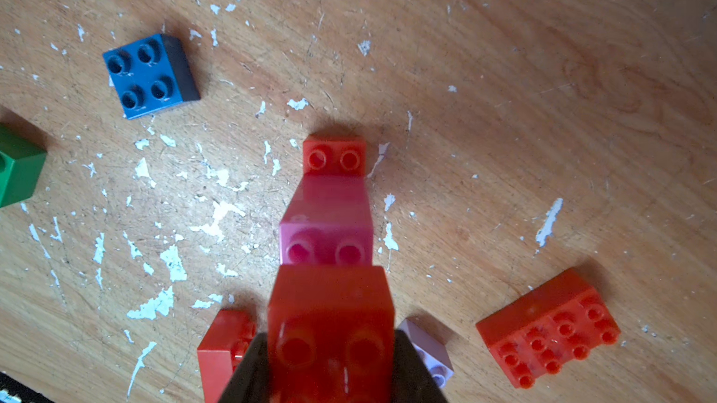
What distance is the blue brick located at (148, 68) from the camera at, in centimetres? About 15.4 cm.
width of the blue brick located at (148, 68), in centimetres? About 3.6 cm.
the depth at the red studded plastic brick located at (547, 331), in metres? About 0.173 m.
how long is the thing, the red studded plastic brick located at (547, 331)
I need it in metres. About 0.061 m.
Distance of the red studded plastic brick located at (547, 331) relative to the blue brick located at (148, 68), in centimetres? About 24.6 cm.
